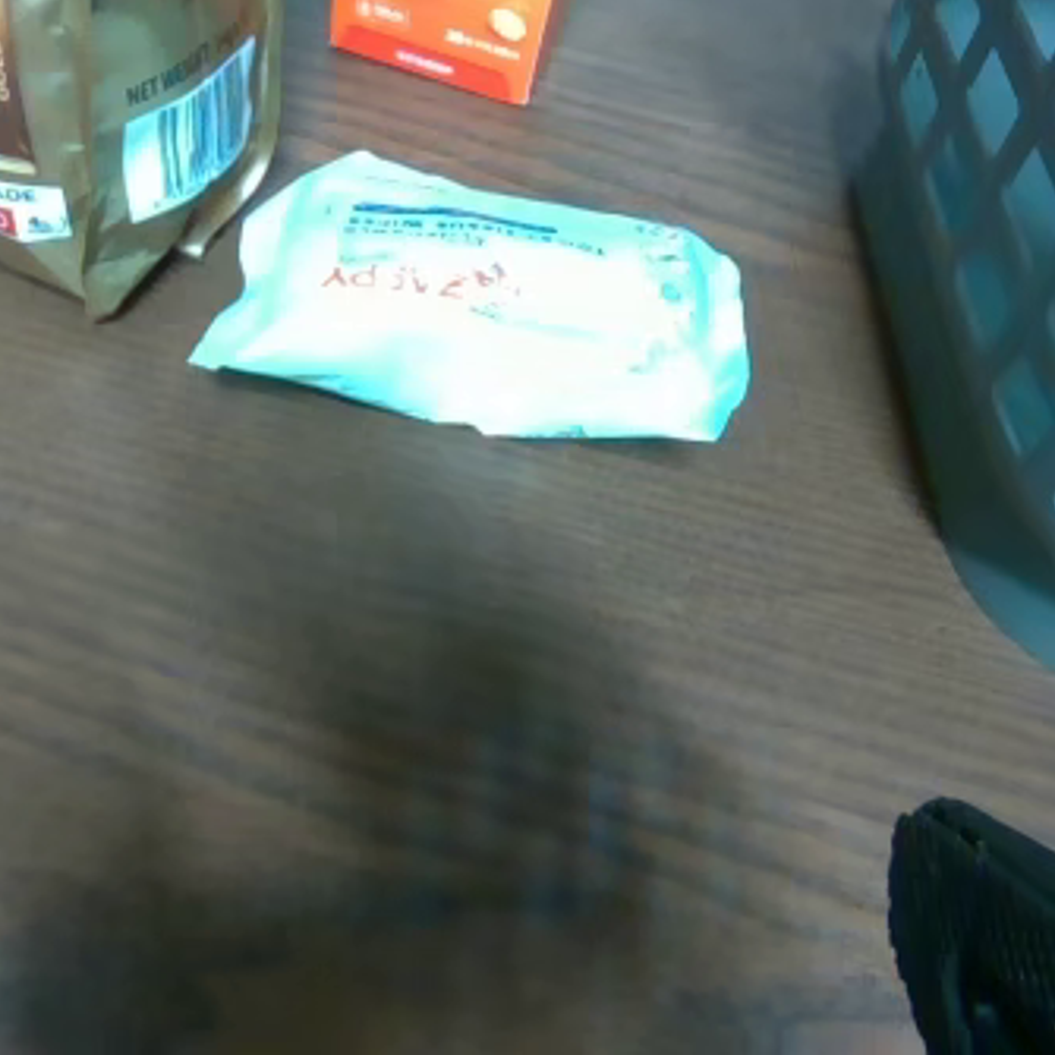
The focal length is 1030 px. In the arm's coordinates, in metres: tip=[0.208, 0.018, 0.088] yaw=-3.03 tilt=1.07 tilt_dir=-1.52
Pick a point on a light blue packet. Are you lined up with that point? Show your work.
Light blue packet: at (518, 316)
Going straight down, the gripper lands at: (323, 1011)
Error right in the image: about 0.037 m
Error up in the image: about 0.141 m
Image right, in the arm's axes = (cos(yaw), sin(yaw)) = (cos(-3.03), sin(-3.03)) = (-0.994, -0.111)
Image up, in the arm's axes = (-sin(yaw), cos(yaw)) = (0.111, -0.994)
Move = error right * image right + error up * image up = 0.037 * (-0.994, -0.111) + 0.141 * (0.111, -0.994) = (-0.021, -0.144) m
Target = tip + move = (0.208, 0.018) + (-0.021, -0.144) = (0.187, -0.126) m
Length of the move = sqrt((-0.021)^2 + (-0.144)^2) = 0.146 m
Lined up (within 0.02 m)? 0.146 >= 0.02, so no
